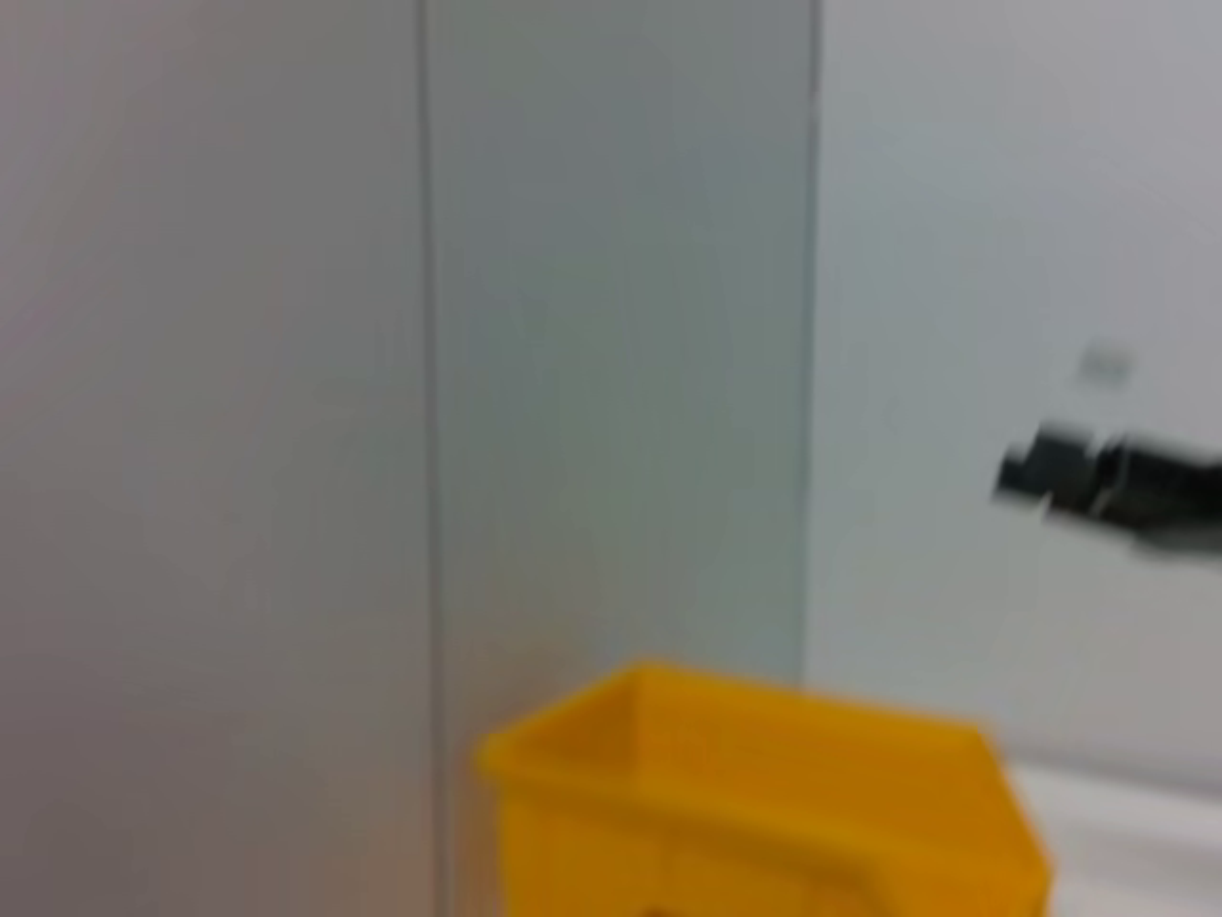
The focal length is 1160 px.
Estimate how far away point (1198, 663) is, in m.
0.768
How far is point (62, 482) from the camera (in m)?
0.375
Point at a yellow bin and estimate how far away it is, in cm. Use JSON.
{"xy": [715, 812], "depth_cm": 45.3}
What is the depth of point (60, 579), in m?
0.376
